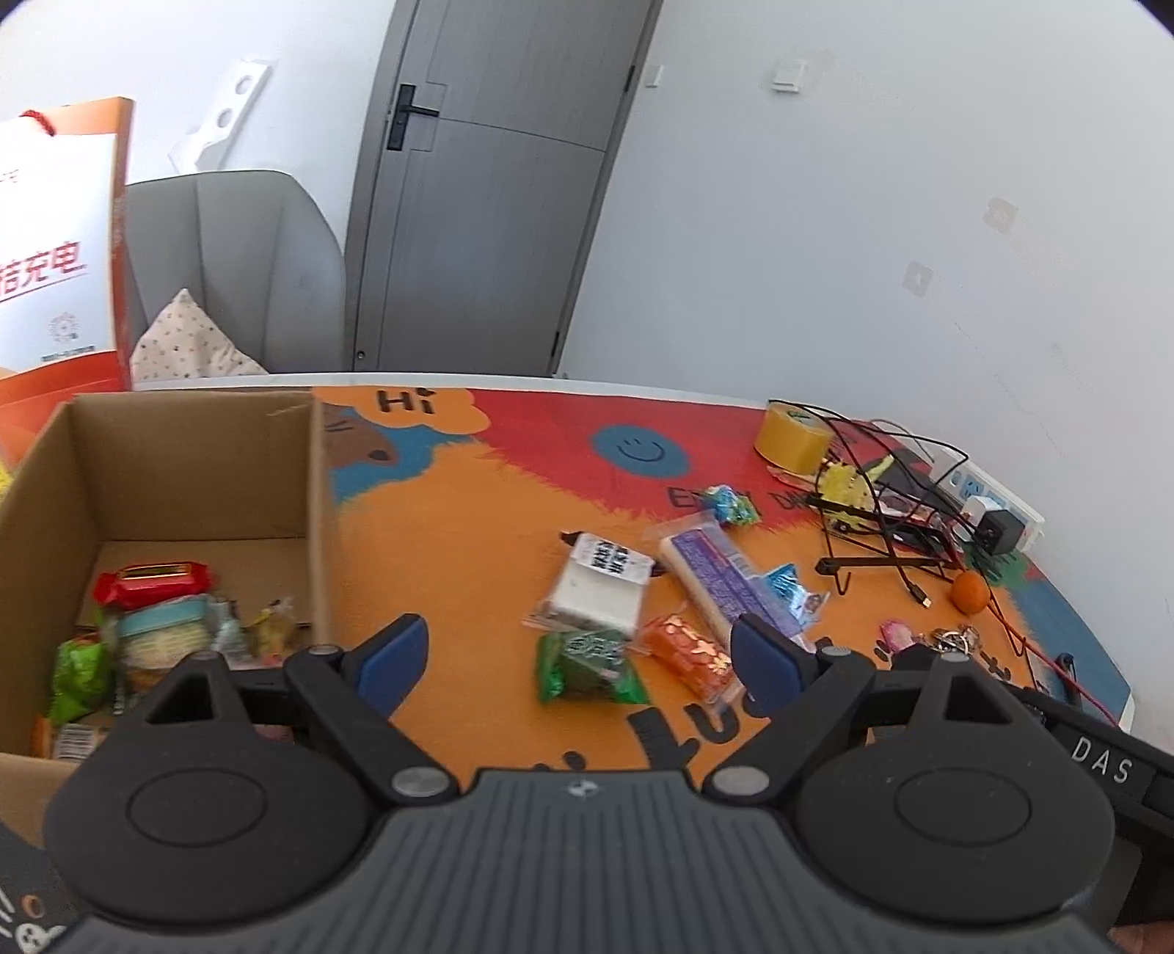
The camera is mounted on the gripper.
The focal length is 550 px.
Direction in the image for moving the snack at x=580, y=664 to the brown cardboard box at x=218, y=478? Answer up or down. -> Up
Judging by the photo, is the brown cardboard box at x=218, y=478 more to the left or more to the right than the snack at x=580, y=664? -> Left
